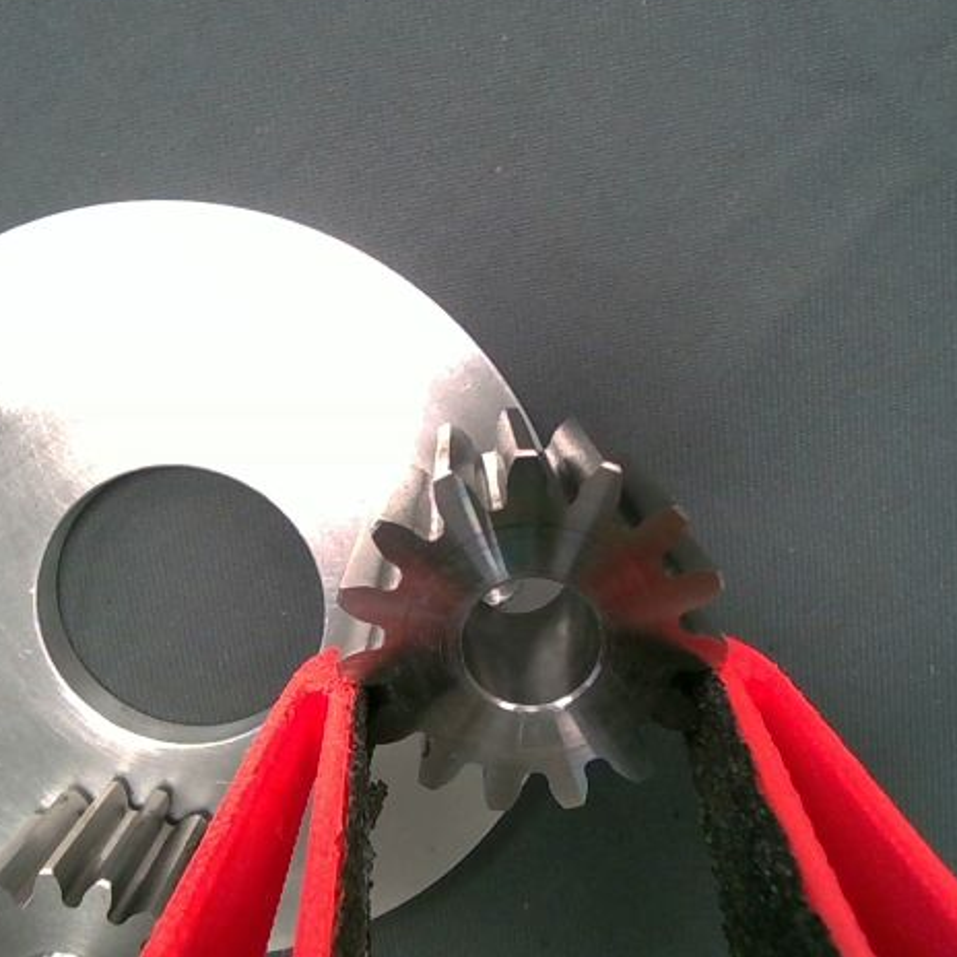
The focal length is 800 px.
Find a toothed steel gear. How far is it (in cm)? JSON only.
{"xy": [537, 644], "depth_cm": 8.8}
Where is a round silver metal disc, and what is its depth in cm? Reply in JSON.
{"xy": [229, 341], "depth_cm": 12.9}
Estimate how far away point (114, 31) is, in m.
0.128
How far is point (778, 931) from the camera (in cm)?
6.4
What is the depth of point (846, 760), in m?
0.071
